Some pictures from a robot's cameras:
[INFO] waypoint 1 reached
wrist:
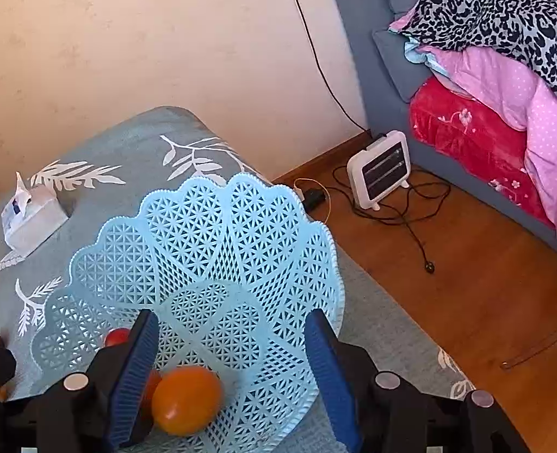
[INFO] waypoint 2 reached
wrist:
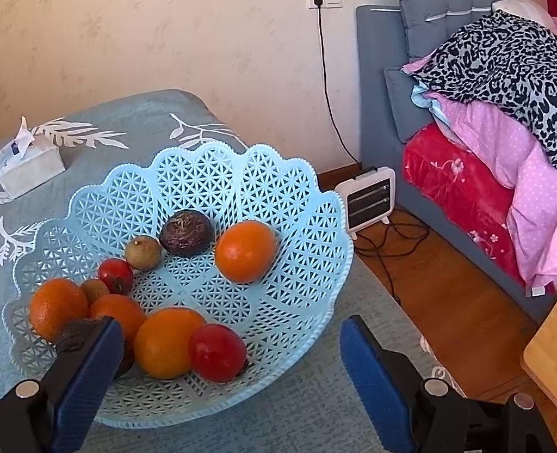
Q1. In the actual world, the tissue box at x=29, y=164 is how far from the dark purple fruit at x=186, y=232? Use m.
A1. 0.297 m

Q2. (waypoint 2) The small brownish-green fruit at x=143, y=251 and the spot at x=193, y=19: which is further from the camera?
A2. the spot at x=193, y=19

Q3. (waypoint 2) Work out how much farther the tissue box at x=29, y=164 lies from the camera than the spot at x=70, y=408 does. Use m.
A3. 0.287 m

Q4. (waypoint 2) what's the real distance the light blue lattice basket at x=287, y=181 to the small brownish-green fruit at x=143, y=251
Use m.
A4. 0.113 m

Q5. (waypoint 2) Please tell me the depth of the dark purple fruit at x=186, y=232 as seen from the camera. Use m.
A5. 0.231 m

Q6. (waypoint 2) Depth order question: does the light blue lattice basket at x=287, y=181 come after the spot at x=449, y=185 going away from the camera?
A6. no

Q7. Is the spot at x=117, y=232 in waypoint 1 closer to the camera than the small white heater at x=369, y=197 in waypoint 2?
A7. yes

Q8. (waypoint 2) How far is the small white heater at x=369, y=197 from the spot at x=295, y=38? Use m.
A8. 0.716 m

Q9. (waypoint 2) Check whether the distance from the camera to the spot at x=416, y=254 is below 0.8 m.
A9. no

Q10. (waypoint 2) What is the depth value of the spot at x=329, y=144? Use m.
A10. 1.577 m

